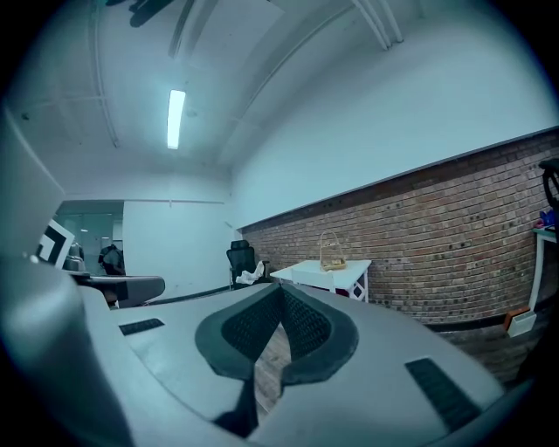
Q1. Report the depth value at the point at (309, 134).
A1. 54.9 inches

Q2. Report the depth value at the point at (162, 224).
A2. 85.8 inches

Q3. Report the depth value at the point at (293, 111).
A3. 61.2 inches

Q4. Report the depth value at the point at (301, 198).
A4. 60.5 inches

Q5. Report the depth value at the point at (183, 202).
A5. 99.4 inches

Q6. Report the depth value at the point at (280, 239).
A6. 80.8 inches

